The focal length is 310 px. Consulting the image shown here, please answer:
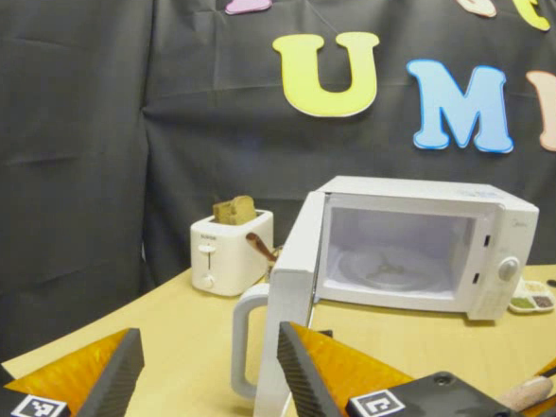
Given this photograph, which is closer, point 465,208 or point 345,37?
point 465,208

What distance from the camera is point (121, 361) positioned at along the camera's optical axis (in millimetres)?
96

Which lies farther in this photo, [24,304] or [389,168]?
[389,168]

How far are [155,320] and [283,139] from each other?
72.8 cm

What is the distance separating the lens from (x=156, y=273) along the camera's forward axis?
3.672 ft

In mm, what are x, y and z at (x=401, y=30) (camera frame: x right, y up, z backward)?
(469, 663, -806)

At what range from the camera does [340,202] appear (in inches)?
21.04

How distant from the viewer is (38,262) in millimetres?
618

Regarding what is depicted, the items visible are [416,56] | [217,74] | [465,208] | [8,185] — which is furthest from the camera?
[217,74]

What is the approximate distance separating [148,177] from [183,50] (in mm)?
598

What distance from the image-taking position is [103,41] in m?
0.776

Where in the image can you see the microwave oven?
(422, 245)

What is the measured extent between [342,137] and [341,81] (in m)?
0.215

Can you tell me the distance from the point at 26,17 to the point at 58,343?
985mm

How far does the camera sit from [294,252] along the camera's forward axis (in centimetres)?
24.7

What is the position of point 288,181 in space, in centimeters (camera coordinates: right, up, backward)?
(3.7, 10.1, -98.9)

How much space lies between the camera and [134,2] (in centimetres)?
87.7

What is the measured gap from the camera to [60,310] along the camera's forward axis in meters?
0.674
